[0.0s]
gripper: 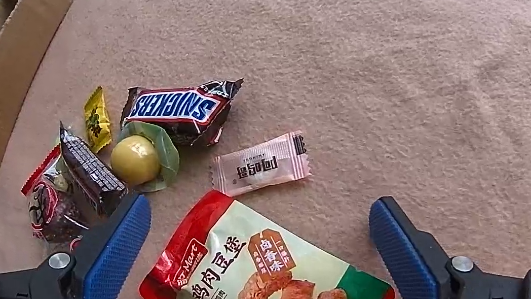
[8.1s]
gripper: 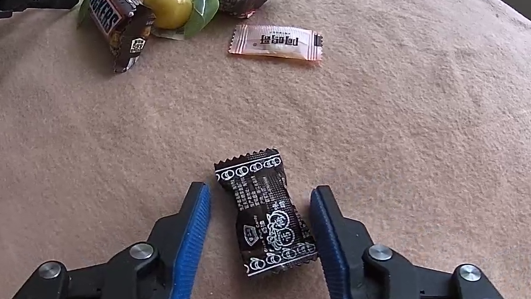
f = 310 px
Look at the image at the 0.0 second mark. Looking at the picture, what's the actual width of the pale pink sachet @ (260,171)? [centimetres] 1.9 centimetres.
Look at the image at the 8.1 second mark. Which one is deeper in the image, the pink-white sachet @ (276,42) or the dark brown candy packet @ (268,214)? The pink-white sachet.
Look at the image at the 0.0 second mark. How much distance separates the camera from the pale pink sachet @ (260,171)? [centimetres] 13.8 centimetres.
